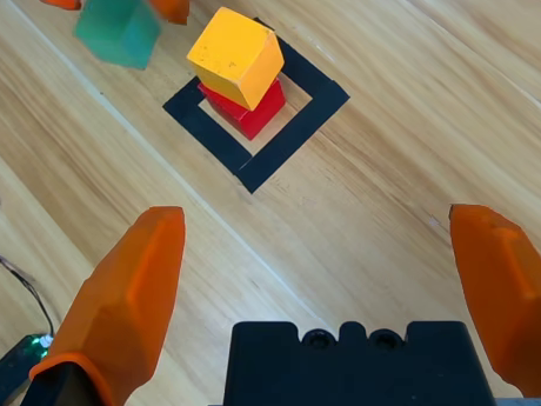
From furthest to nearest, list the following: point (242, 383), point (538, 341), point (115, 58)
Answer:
point (115, 58) > point (538, 341) > point (242, 383)

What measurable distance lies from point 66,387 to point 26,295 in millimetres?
301

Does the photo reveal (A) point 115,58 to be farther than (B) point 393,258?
Yes

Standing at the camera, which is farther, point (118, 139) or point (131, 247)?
point (118, 139)

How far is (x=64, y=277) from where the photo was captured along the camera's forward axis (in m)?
0.347

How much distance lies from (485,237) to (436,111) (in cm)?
22.6

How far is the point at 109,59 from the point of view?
369 mm

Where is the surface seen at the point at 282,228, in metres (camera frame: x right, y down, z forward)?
(0.009, 0.018, 0.327)

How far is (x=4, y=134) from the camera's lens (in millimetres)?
380

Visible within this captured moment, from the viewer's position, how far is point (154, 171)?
0.352 m

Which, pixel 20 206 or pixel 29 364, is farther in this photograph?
pixel 20 206

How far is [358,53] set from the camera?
1.128 ft

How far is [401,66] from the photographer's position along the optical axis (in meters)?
0.336

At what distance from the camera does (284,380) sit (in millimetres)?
75

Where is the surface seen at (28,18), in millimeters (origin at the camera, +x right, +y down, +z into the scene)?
(-205, -157, 400)

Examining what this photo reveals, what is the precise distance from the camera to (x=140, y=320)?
4.27 inches

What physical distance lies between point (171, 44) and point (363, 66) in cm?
15.5

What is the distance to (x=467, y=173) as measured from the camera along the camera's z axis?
31.3cm

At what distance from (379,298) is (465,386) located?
0.241m

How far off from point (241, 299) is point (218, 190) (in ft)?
0.264

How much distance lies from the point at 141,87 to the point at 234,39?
124 mm

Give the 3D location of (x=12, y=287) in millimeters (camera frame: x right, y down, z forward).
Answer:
(-191, 63, 352)

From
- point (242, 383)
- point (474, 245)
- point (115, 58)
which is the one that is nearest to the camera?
point (242, 383)
